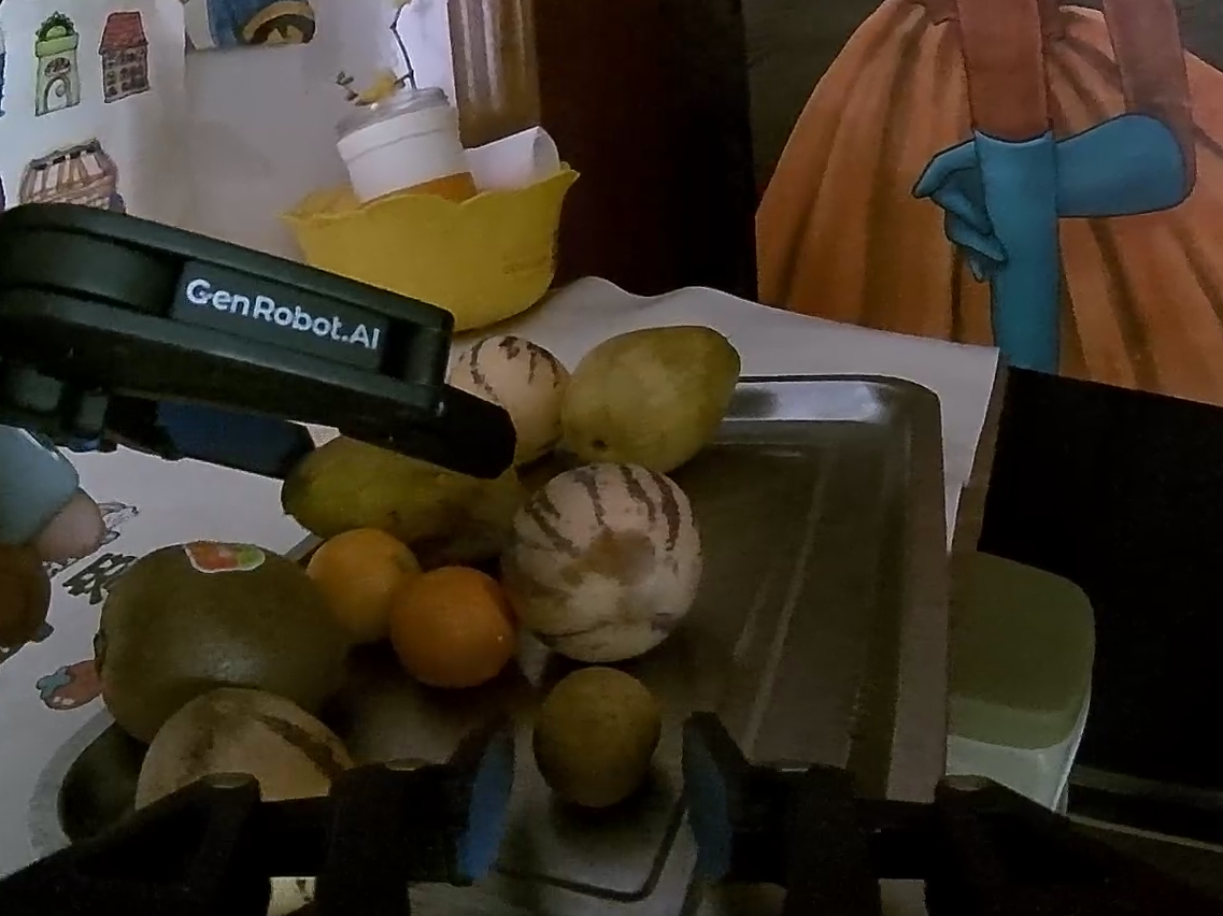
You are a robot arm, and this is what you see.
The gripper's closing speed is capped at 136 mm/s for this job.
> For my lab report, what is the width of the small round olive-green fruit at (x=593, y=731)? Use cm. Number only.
2.6
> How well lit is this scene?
The scene is rather dim, with dark shadows in the lower part and on the right.
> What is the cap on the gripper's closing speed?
The closing speed is capped at 136 mm/s.
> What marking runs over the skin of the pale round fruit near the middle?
Dark purplish-brown stripes
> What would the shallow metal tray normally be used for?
Holding or serving food
